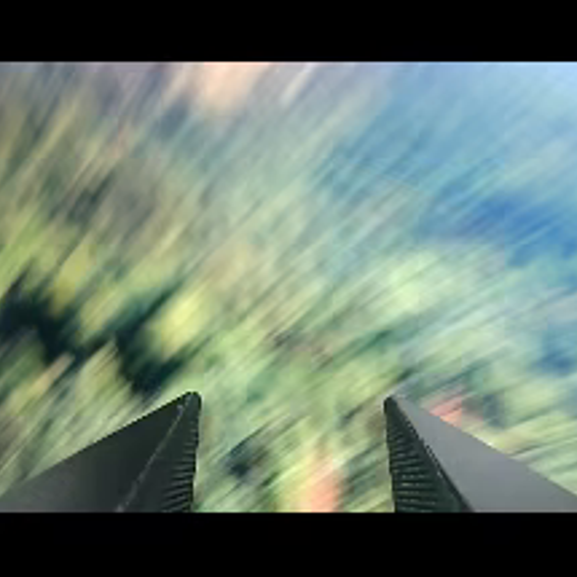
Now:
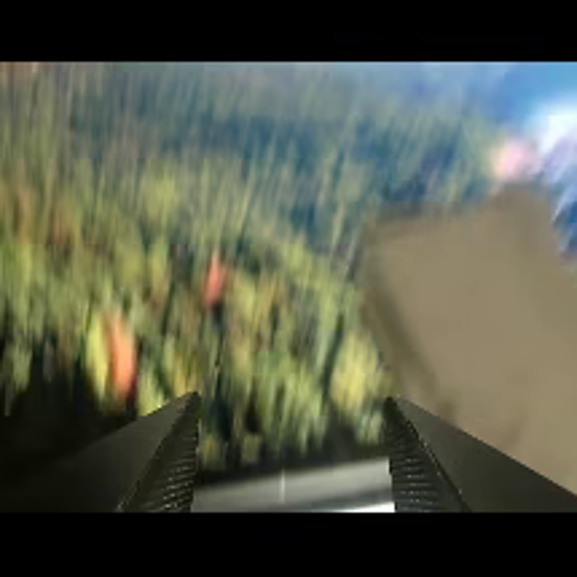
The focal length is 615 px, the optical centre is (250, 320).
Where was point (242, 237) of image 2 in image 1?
[468, 376]
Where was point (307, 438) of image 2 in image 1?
out of view
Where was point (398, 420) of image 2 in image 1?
on the gripper
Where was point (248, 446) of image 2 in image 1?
out of view
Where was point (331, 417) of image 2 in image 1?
out of view
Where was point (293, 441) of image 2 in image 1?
out of view
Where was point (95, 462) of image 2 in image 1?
on the gripper
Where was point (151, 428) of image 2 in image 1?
on the gripper
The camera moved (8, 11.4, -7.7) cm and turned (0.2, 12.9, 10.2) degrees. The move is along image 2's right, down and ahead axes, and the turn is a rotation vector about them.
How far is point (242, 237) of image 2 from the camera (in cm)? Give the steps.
Match in image 1: (468, 376)
Lens distortion: small
Corrected for the turn = (468, 376) rotated by (-0.2, -12.9, -10.2) degrees = (328, 350)
Parallax in y = 350 - 237 = 113 px
Pixels from centre = 350 - 320 = 30 px
Depth = (focal length × move down - pixels from centre × move ahead) / parallax = (615 × 11.4 - 30 × (-7.7)) / 113 = (7011 - (-231)) / 113 = 7242 / 113 = 64.1 cm
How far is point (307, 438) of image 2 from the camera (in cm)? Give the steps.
Match in image 1: out of view, so can't triangulate
Depth ≈ 60.5 cm
